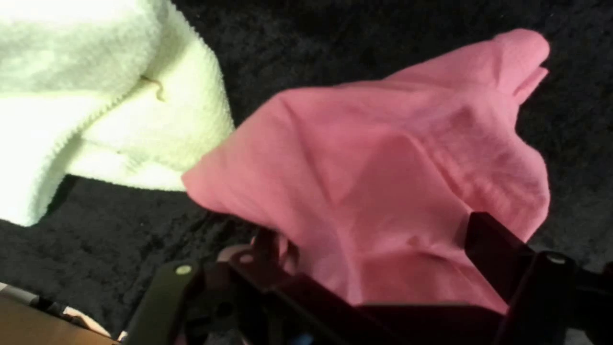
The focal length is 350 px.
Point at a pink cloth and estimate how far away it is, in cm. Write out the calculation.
Pixel: (373, 167)
Edges: (186, 172), (546, 171)
Span in pixels = sqrt((546 - 186)^2 + (172 - 171)^2) = 360 px
Physical span: about 16.3 cm
Distance from the camera = focal length * physical span / span in pixels = 350 * 16.3 / 360 = 15.8 cm
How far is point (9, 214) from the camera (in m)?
0.155
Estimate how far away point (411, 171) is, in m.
0.159
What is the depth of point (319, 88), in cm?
15.0
